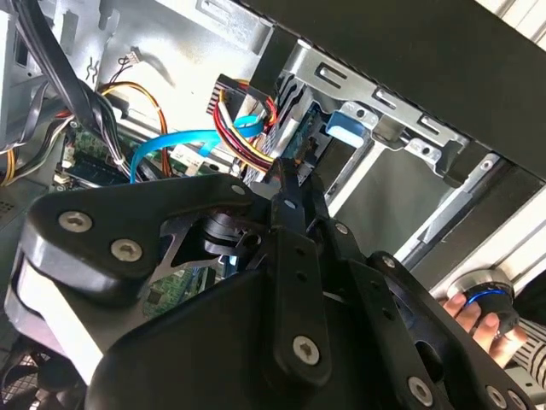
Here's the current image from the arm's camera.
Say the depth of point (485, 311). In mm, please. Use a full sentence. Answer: Point (485, 311) appears at a camera distance of 371 millimeters.
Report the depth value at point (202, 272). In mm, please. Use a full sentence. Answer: Point (202, 272) lies at roughly 354 millimeters from the camera.
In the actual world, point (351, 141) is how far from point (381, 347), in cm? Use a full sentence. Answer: The estimated distance from point (381, 347) to point (351, 141) is 9.3 centimeters.
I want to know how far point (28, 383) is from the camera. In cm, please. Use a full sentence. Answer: The depth of point (28, 383) is 31.9 centimeters.
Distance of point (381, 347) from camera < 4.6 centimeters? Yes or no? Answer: No.
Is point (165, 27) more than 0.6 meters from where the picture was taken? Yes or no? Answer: No.
